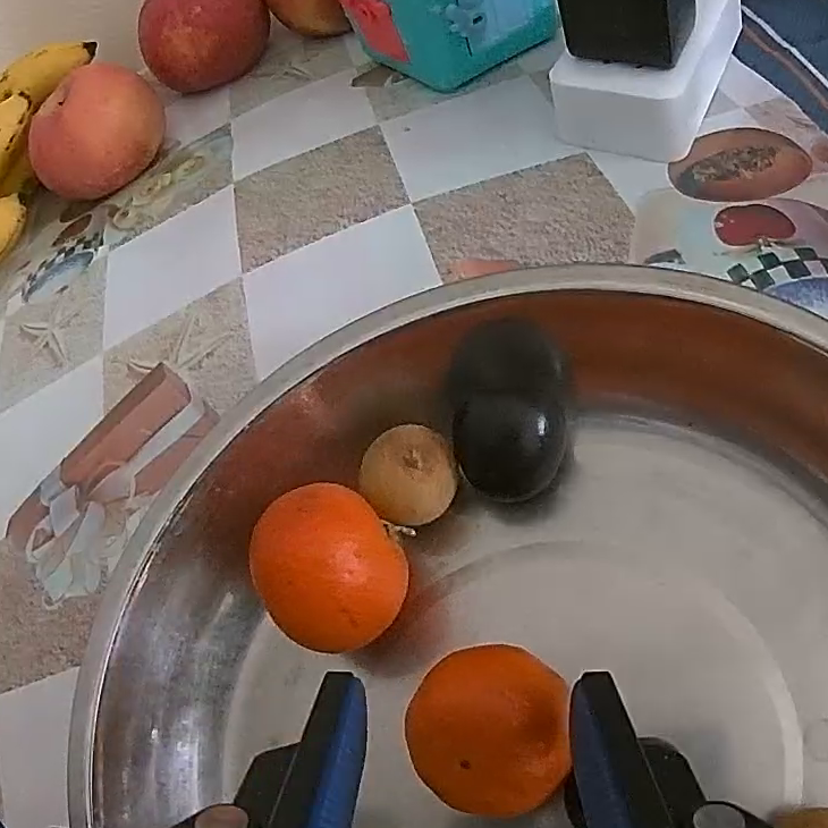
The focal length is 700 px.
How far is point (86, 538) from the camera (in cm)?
21.3
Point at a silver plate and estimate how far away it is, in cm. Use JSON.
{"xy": [814, 592], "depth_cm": 15.0}
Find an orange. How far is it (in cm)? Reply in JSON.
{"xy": [487, 719], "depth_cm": 13.0}
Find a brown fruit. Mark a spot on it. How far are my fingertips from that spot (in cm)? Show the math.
Where the fingertips would meet: pixel (467, 705), depth ≈ 12.9 cm
Brown fruit: pixel (405, 474), depth ≈ 16.6 cm
Forward = object depth - fingertip depth = 16.6 - 12.9 = 3.7 cm
Right of the fingertips ≈ -1.4 cm
Down from the fingertips ≈ -4.6 cm
Distance = √(forward² + right² + down²) = √(3.7² + (-1.4)² + (-4.6)²) = 6.1 cm
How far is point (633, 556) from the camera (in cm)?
16.7
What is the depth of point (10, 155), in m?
0.28
